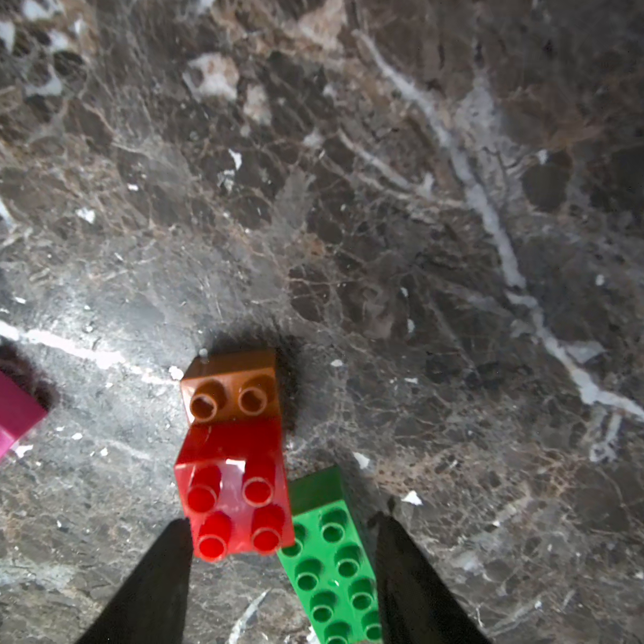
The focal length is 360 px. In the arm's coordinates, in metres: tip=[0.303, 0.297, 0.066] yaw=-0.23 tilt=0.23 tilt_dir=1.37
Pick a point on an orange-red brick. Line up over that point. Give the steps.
Orange-red brick: pixel (233, 485)
Spot straight below the gripper: (280, 506)
Error right in the image ≈ -0.014 m
Error up in the image ≈ 0.005 m
Image right, in the arm's axes = (cos(yaw), sin(yaw)) = (cos(-0.23), sin(-0.23)) = (0.974, -0.228)
Image up, in the arm's axes = (-sin(yaw), cos(yaw)) = (0.228, 0.974)
Move = error right × image right + error up × image up = -0.014 × (0.974, -0.228) + 0.005 × (0.228, 0.974) = (-0.012, 0.008) m
Goal = tip + move = (0.303, 0.297) + (-0.012, 0.008) = (0.291, 0.305) m
Length of the move = √((-0.012)² + 0.008²) = 0.014 m
Lined up to begin with (within 0.02 m)? 0.014 < 0.02, so yes
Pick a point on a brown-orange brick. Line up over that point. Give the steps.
Brown-orange brick: pixel (231, 385)
Spot straight below the gripper: (280, 506)
Error right in the image ≈ -0.016 m
Error up in the image ≈ 0.028 m
Image right, in the arm's axes = (cos(yaw), sin(yaw)) = (cos(-0.23), sin(-0.23)) = (0.974, -0.228)
Image up, in the arm's axes = (-sin(yaw), cos(yaw)) = (0.228, 0.974)
Move = error right × image right + error up × image up = -0.016 × (0.974, -0.228) + 0.028 × (0.228, 0.974) = (-0.009, 0.031) m
Goal = tip + move = (0.303, 0.297) + (-0.009, 0.031) = (0.294, 0.328) m
Length of the move = √((-0.009)² + 0.031²) = 0.032 m
Lined up to begin with (within 0.02 m)? 0.032 ≥ 0.02, so no
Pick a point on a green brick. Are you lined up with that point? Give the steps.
Green brick: pixel (330, 562)
Spot straight below the gripper: (280, 506)
Error right in the image ≈ 0.020 m
Error up in the image ≈ -0.040 m
Image right, in the arm's axes = (cos(yaw), sin(yaw)) = (cos(-0.23), sin(-0.23)) = (0.974, -0.228)
Image up, in the arm's axes = (-sin(yaw), cos(yaw)) = (0.228, 0.974)
Move = error right × image right + error up × image up = 0.020 × (0.974, -0.228) + (-0.040) × (0.228, 0.974) = (0.010, -0.044) m
Goal = tip + move = (0.303, 0.297) + (0.010, -0.044) = (0.313, 0.253) m
Length of the move = √(0.010² + (-0.044)²) = 0.045 m
Lined up (within 0.02 m)? 0.045 ≥ 0.02, so no
